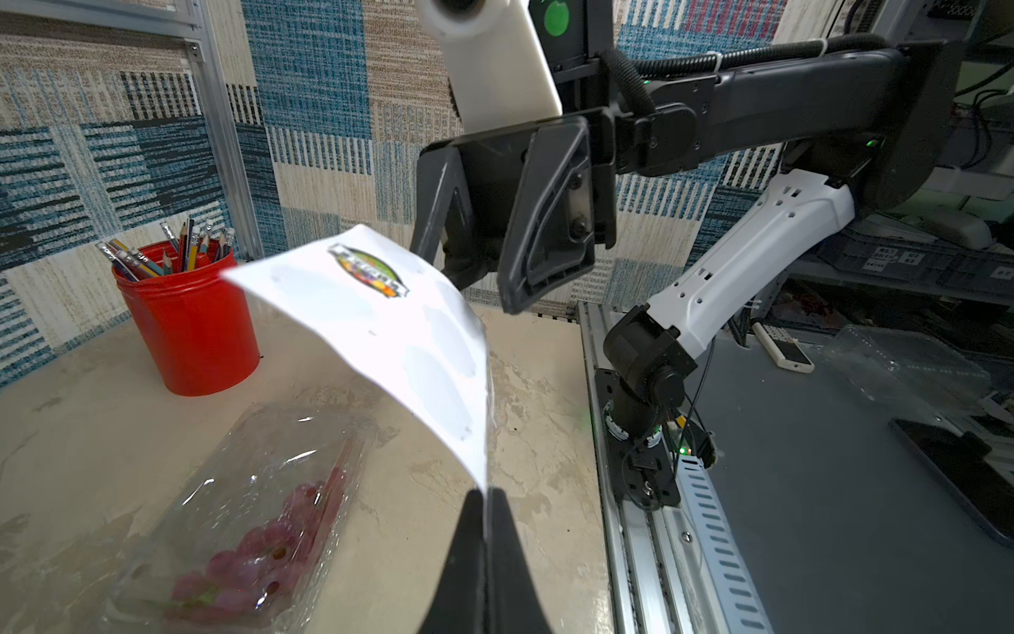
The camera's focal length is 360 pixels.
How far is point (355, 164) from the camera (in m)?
0.676
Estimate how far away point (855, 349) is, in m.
0.589
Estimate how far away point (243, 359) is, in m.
0.466
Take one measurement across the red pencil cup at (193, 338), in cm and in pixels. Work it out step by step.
Actual size ≈ 15.1 cm
Edges: (176, 273), (208, 394)
Size in the image = √((208 - 176)² + (394 - 273)²) = 125 px
